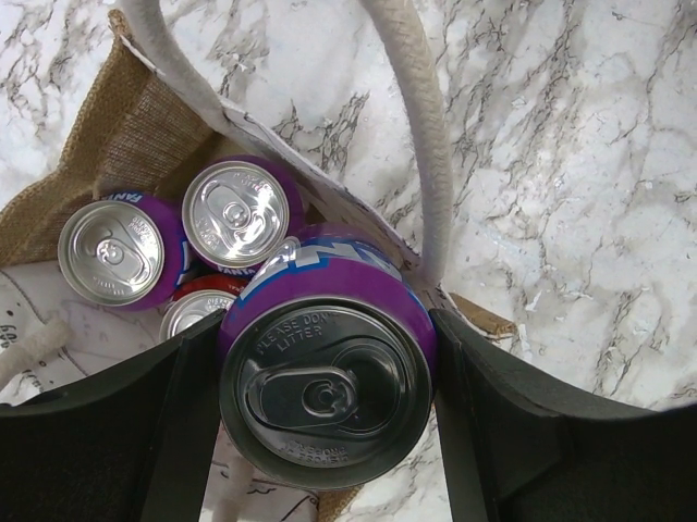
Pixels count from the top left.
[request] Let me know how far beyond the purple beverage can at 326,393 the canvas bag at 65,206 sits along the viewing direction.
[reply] 12.0 cm
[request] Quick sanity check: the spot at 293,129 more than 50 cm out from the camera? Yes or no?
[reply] no
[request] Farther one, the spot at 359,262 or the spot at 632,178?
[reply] the spot at 632,178
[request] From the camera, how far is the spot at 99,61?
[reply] 31.7 cm
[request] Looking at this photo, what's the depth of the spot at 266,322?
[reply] 11.0 cm
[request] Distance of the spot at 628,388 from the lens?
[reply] 34.9 cm
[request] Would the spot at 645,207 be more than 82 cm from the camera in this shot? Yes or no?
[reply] no
